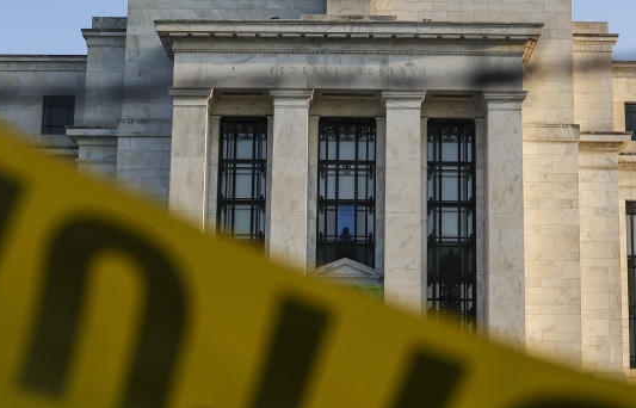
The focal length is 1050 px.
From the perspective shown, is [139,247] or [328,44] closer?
[139,247]

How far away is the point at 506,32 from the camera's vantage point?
3769 cm

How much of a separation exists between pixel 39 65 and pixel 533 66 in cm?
4787

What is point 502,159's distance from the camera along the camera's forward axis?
38.1 m

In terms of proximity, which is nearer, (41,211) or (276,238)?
(41,211)

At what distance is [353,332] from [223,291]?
0.71 feet

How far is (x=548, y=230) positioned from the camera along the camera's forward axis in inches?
1557

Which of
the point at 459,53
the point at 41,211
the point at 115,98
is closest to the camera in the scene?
the point at 41,211

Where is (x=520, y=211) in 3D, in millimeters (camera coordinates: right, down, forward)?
(7293, 272, 37671)

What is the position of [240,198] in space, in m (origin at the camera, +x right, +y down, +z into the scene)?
(-2.91, -0.21, 39.79)

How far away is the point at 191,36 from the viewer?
37.9 meters

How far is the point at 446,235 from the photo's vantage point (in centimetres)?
3920

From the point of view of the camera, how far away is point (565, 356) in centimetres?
3790

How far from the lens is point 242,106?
39.9 m

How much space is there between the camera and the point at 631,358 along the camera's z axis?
4319cm

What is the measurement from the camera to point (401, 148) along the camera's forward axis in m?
38.0

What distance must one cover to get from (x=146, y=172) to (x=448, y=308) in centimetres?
1286

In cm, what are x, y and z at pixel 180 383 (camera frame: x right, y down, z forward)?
(-21, 27, 163)

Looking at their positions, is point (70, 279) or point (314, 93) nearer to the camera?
point (70, 279)

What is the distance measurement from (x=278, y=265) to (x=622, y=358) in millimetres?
41676

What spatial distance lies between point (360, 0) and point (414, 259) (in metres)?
10.6

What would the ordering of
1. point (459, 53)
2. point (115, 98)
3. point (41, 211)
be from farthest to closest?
point (459, 53) → point (115, 98) → point (41, 211)

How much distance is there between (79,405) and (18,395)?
0.30 feet
